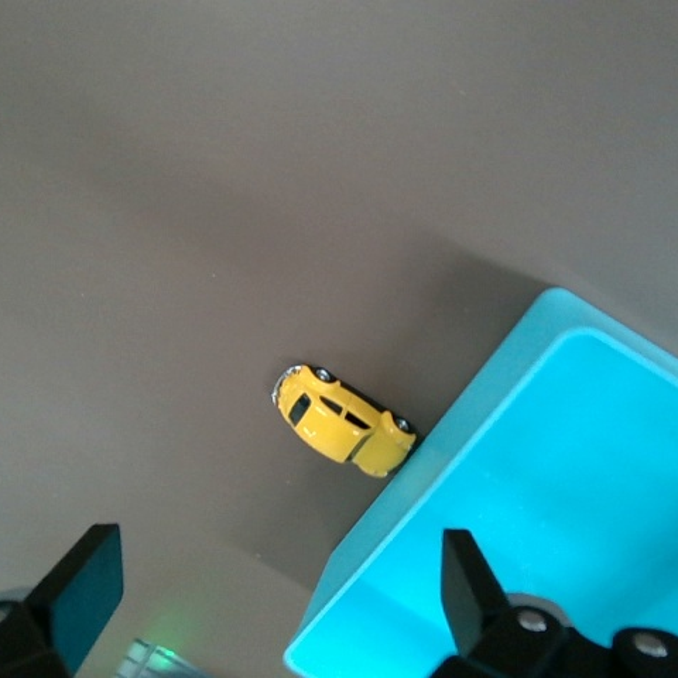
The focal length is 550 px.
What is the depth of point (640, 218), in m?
0.321
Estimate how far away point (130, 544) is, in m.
0.535
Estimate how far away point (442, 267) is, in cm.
35.9
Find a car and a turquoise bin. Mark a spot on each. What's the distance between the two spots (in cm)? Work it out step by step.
Car: at (334, 417), depth ≈ 38.2 cm
Turquoise bin: at (606, 473), depth ≈ 38.8 cm
Offset across the image ≈ 19.9 cm
Depth offset = 38.8 - 38.2 = 0.6 cm
Distance = √(offset across the image² + depth offset²) = √(19.9² + 0.6²) = 19.9 cm
